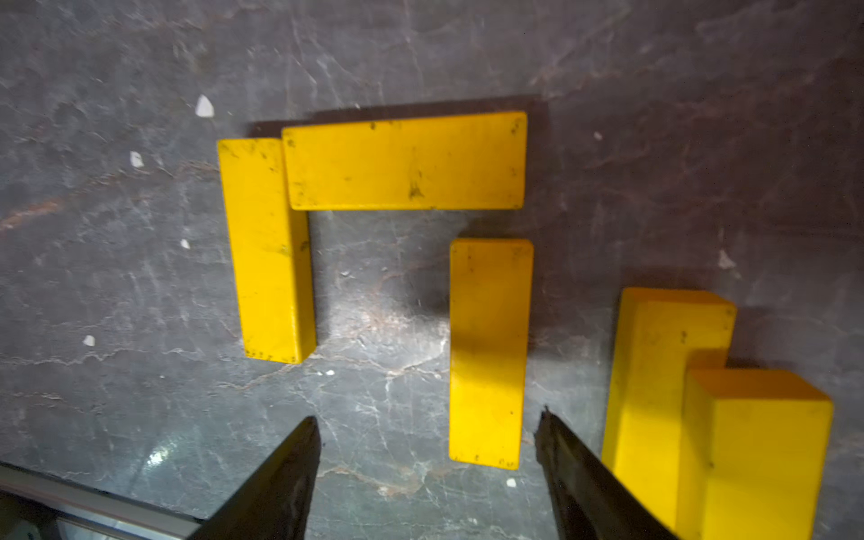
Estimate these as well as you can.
If the yellow wooden plank at (757, 417) stays put and the outer yellow plank at (448, 162) is nudged so they touch, which way is the outer yellow plank at (448, 162) nudged, right or left, as the camera sees it? right
To set a cup at the far left of the pair in the image, next to which object should it go, the yellow wooden plank at (757, 417) or the outer yellow plank at (448, 162)? the outer yellow plank
